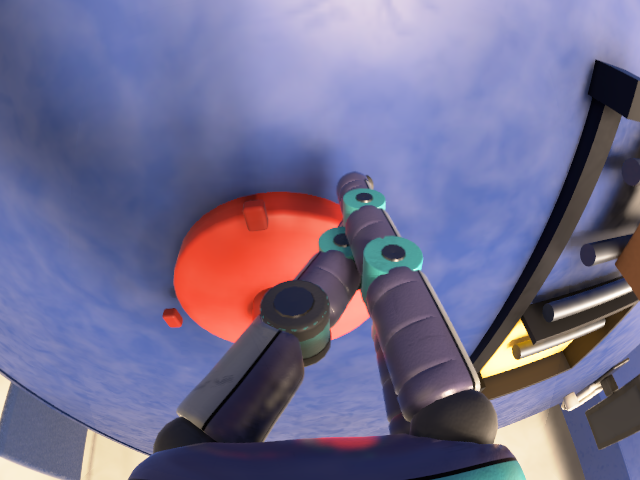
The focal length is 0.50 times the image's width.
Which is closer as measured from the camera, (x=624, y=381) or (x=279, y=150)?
(x=279, y=150)

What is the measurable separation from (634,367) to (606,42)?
6.991ft

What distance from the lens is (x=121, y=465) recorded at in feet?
5.277

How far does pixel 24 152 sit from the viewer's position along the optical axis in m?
0.124

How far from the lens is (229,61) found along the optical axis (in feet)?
0.389

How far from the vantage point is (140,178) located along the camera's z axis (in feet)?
0.495

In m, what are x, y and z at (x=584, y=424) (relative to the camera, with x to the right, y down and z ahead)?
(1.490, 1.039, 1.141)

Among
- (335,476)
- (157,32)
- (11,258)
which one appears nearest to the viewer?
(335,476)

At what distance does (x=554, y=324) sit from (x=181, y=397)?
0.463m

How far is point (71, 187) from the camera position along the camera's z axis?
0.146m

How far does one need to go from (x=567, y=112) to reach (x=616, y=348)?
3.100 ft

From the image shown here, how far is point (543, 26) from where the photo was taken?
10.9 centimetres

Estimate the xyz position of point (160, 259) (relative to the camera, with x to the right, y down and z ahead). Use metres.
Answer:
(-0.105, 0.013, 0.192)

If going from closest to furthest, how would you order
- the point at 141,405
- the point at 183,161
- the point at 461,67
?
the point at 461,67
the point at 183,161
the point at 141,405

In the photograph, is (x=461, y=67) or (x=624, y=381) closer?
(x=461, y=67)

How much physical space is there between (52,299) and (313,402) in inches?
13.54

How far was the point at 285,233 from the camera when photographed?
159 millimetres

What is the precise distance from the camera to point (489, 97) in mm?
138

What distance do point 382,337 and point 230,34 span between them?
4.97 inches

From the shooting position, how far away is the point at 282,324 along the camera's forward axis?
71 mm

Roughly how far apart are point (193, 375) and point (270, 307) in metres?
0.306

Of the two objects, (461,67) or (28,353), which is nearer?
(461,67)

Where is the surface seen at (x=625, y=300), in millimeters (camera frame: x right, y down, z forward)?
(390, 77, 269)
